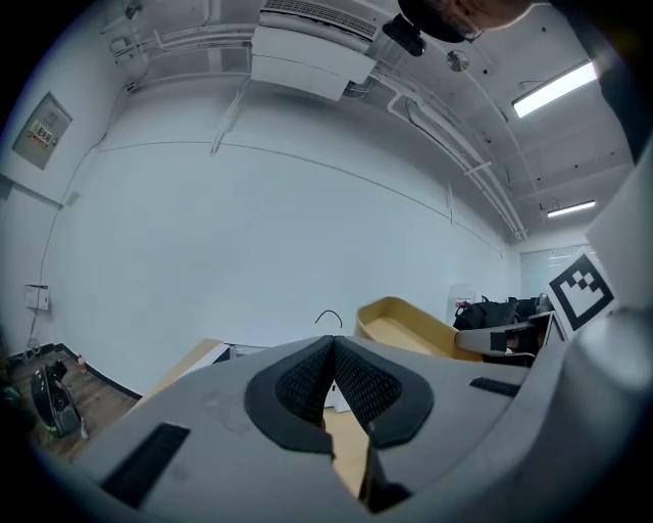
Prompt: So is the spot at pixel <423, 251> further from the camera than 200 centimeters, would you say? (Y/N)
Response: N.

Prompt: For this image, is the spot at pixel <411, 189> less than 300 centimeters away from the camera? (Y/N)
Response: Y.

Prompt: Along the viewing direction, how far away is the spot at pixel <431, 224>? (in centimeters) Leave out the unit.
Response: 144.7

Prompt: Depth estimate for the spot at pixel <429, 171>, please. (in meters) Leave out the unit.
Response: 1.577

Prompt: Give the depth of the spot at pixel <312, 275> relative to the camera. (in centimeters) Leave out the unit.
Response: 97.9

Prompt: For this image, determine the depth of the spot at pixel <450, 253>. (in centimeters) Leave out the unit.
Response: 153.5

